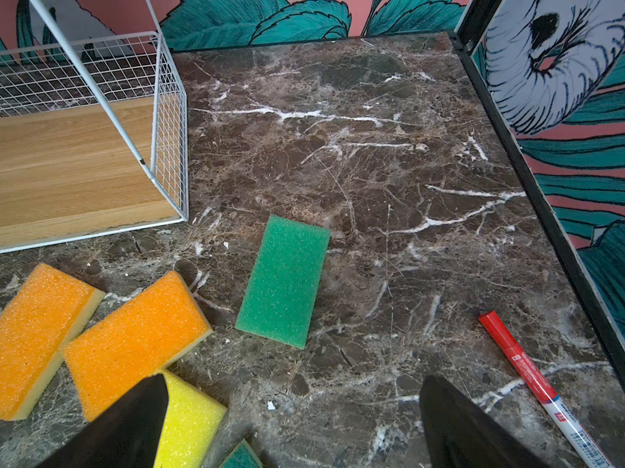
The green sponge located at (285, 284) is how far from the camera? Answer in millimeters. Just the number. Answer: 258
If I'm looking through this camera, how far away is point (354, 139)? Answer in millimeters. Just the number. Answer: 361
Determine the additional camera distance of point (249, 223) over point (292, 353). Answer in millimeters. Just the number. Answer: 53
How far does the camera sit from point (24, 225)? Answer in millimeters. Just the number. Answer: 268
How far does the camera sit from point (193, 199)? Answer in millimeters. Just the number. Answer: 311
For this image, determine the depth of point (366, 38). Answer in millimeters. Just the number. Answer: 448
